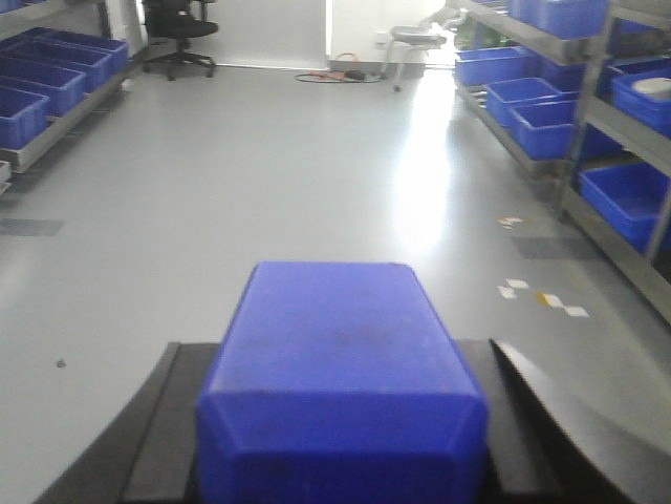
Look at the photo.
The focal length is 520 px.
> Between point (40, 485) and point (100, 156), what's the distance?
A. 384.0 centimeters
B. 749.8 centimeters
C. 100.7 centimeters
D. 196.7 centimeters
D
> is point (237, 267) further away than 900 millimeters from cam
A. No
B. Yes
B
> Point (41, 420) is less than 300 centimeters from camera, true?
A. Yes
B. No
A
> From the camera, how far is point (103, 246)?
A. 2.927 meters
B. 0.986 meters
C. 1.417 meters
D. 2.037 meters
D
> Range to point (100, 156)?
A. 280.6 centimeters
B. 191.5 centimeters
A
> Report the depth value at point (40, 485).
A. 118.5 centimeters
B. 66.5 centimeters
A
